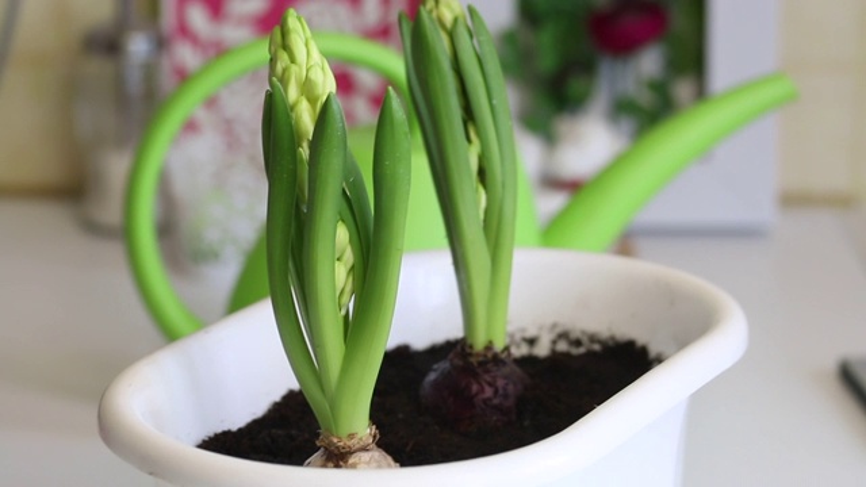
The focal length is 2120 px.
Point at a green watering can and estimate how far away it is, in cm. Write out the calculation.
Position in the image: (424, 211)
Edges: (131, 200), (792, 98)
Span in pixels = √((792 - 131)² + (200 - 98)²) = 669 px
Physical span ≈ 37.6 cm
Distance = focal length × physical span / span in pixels = 2120 × 37.6 / 669 = 119.2 cm
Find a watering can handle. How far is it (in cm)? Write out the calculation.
Position in the image: (169, 130)
Edges: (131, 265), (318, 33)
Span in pixels = √((318 - 131)² + (265 - 33)²) = 298 px
Physical span ≈ 17.0 cm
Distance = focal length × physical span / span in pixels = 2120 × 17.0 / 298 = 120.9 cm
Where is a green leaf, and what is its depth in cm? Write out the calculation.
Position in the image: (282, 246)
Edges: (271, 84), (322, 425)
Span in pixels = √((322 - 271)² + (425 - 84)²) = 345 px
Physical span ≈ 13.4 cm
Distance = focal length × physical span / span in pixels = 2120 × 13.4 / 345 = 82.3 cm
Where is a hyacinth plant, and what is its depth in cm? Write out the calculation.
Position in the image: (332, 241)
Edges: (291, 10), (352, 464)
Span in pixels = √((352 - 291)² + (464 - 10)²) = 458 px
Physical span ≈ 18.0 cm
Distance = focal length × physical span / span in pixels = 2120 × 18.0 / 458 = 83.3 cm
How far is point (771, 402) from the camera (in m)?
1.260
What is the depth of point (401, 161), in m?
0.813
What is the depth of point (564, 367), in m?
1.007
